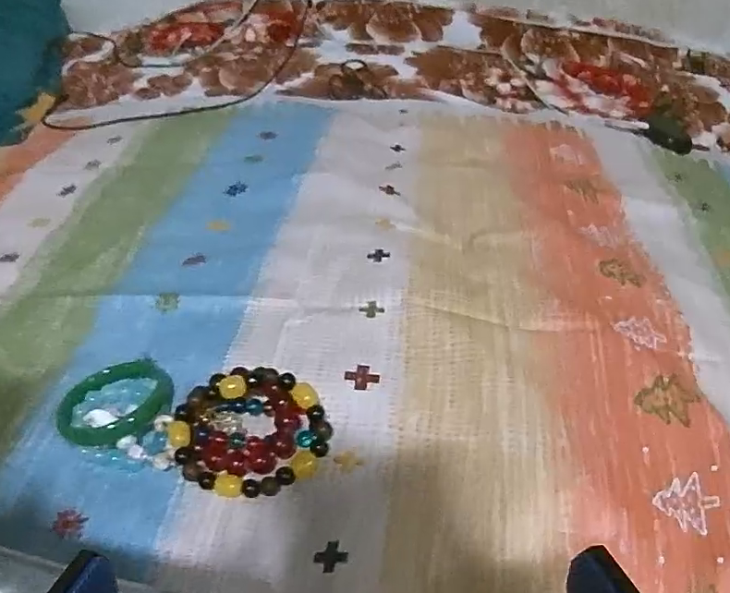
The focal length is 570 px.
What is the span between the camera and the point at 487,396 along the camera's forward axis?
31.2cm

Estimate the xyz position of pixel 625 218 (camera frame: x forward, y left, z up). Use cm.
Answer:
(48.8, -23.9, 8.0)

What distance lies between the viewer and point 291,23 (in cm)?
88.6

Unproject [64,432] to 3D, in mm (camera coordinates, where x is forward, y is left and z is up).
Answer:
(292, 176, -73)

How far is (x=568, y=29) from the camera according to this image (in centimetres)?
83.6

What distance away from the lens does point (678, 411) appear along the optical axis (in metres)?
0.31

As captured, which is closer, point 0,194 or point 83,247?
point 83,247

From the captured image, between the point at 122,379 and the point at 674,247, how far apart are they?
458 mm

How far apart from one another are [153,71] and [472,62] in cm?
47.8

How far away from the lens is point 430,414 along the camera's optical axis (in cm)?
30.3

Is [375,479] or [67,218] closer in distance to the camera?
[375,479]

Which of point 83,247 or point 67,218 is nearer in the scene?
point 83,247

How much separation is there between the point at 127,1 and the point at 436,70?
620mm

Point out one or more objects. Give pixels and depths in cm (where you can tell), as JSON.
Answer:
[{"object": "bangle", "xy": [115, 402]}, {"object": "beads", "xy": [255, 444], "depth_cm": 28.2}]

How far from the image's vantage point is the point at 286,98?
709 mm

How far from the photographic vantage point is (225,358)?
1.105ft

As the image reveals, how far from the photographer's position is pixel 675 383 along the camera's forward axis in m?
0.32

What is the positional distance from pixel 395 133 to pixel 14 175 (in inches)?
17.62
